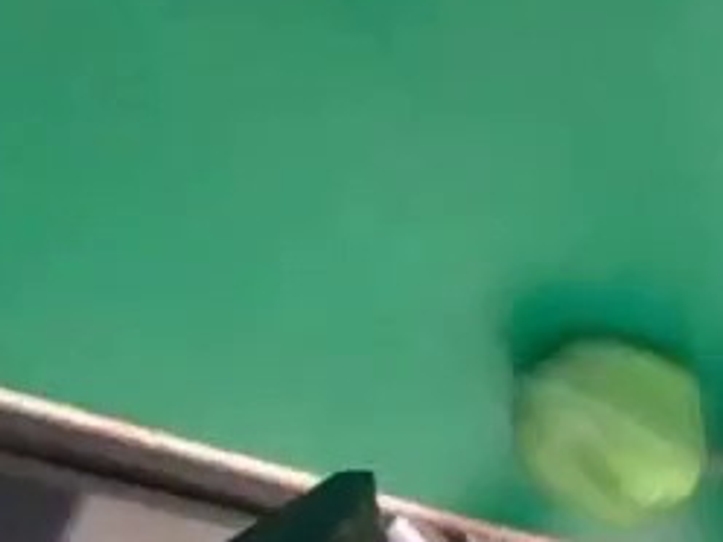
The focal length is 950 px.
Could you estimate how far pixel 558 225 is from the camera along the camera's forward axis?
0.171 meters

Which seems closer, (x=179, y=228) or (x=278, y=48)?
(x=278, y=48)

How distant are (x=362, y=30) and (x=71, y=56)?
45 mm

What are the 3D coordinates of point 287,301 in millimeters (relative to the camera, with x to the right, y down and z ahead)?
(-13, 6, 186)

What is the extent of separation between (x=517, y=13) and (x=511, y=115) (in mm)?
17

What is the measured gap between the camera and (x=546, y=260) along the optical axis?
0.576 feet

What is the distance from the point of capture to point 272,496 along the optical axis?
0.219 meters

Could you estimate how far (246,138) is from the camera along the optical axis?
0.541 ft

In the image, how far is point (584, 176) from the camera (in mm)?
163

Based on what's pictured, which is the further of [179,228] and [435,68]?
[179,228]

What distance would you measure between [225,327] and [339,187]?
4.1 centimetres

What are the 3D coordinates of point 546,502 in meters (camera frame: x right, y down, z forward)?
(0.044, 0.055, 0.217)

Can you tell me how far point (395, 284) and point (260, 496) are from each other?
0.224ft

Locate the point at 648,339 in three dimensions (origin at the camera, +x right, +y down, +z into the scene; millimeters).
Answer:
(58, 14, 185)

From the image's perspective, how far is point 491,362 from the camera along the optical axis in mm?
193

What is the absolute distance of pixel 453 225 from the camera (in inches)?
6.80

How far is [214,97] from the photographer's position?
0.161m

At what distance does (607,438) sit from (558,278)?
1.27 inches

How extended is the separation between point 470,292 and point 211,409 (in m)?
0.063

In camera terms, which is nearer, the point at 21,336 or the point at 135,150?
the point at 135,150

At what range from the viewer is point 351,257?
0.586ft
